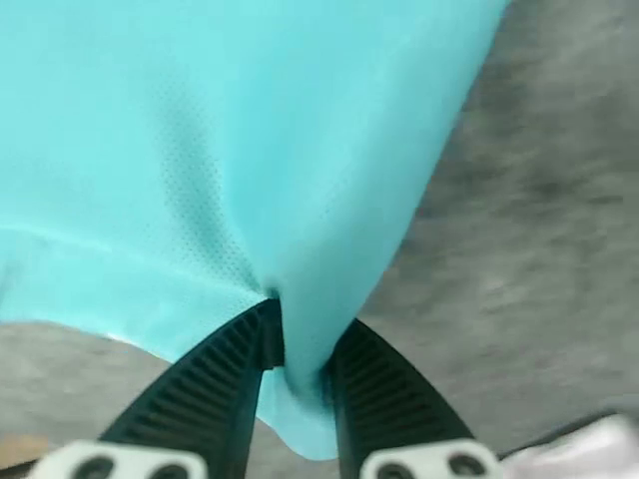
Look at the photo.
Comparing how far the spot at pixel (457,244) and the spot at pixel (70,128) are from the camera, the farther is the spot at pixel (457,244).
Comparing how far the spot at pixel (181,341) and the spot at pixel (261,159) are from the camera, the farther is the spot at pixel (181,341).
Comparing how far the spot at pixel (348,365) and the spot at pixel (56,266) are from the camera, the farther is the spot at pixel (56,266).
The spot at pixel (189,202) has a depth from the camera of 14.2 cm.
